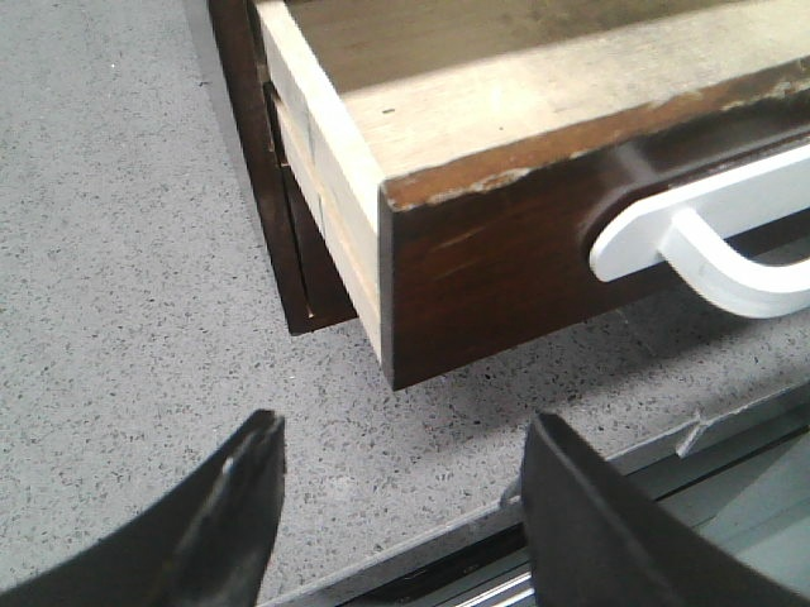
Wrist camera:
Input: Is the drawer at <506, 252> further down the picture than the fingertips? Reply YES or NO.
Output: NO.
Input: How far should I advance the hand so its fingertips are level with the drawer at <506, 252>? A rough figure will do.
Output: 5 cm.
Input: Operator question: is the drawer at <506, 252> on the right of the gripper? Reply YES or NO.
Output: YES.
